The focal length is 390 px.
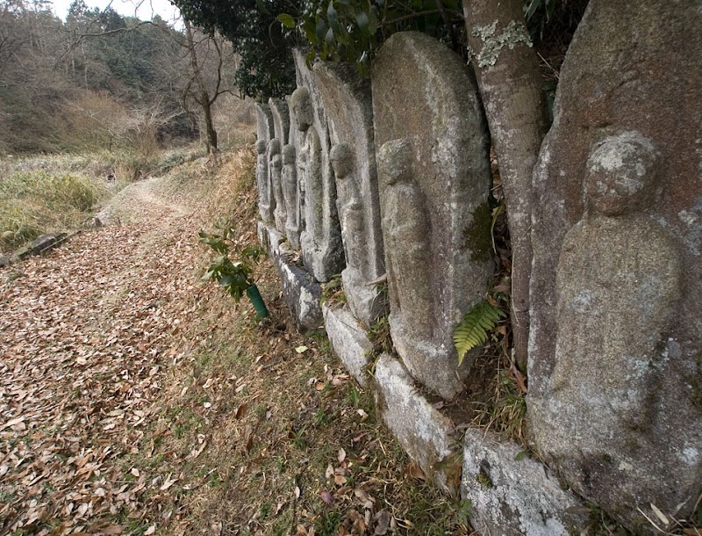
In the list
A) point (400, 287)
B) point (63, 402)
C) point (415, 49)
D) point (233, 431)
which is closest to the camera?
point (415, 49)

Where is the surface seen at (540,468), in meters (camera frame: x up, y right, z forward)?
(-0.70, 0.66, 1.38)

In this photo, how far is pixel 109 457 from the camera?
120 inches

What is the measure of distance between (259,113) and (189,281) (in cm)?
247

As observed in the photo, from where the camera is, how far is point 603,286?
1102 mm

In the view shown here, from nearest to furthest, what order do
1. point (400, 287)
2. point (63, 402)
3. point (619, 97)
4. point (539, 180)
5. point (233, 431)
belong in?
point (619, 97) < point (539, 180) < point (400, 287) < point (233, 431) < point (63, 402)

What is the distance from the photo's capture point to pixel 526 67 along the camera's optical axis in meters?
1.29

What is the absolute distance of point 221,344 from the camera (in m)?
3.88

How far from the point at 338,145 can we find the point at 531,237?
1.44 m

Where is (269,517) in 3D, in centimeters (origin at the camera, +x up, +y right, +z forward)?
(-136, -44, 215)

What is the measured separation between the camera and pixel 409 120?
1683 mm

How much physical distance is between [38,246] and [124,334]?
473 cm

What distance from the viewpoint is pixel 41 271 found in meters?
6.88

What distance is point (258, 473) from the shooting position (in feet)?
7.91

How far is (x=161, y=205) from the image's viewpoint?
1041 centimetres

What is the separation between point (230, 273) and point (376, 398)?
1890mm

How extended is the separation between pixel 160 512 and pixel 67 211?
10182mm

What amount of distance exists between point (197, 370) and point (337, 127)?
2.56 meters

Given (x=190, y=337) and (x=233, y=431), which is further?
(x=190, y=337)

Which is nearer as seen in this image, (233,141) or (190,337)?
(190,337)

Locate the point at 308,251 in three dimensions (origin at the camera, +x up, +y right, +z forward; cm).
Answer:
(14, -37, 343)

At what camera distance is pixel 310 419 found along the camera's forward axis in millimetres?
2555

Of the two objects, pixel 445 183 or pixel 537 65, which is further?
pixel 445 183
